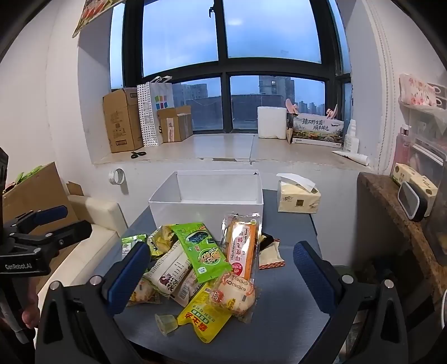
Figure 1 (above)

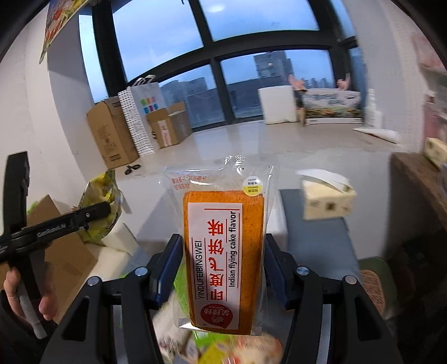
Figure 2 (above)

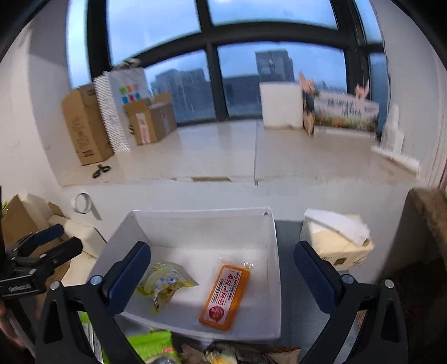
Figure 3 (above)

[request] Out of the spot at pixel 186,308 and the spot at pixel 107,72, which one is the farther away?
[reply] the spot at pixel 107,72
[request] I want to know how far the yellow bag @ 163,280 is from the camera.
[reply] 25.7 cm
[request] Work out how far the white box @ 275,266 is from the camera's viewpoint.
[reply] 19.5 cm
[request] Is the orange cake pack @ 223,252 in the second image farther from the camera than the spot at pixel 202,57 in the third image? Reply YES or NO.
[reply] NO
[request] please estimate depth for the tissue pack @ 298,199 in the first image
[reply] 48.8 cm
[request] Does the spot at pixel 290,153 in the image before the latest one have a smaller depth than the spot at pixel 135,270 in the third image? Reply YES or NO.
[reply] NO
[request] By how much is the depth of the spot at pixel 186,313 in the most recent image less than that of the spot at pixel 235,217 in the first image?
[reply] 14.0 cm
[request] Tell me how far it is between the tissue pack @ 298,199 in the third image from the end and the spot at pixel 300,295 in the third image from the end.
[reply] 29.4 cm
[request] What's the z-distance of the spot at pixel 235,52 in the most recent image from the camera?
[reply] 61.3 cm
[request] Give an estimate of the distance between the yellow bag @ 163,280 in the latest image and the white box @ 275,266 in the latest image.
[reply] 18.7 cm
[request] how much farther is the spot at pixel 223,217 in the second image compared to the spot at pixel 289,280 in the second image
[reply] 3.2 cm
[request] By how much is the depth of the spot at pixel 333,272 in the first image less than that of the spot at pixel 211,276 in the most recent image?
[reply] 24.1 cm
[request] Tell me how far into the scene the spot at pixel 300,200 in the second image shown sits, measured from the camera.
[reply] 45.0 cm
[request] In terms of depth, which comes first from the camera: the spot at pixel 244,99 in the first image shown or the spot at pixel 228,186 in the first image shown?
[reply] the spot at pixel 228,186 in the first image shown
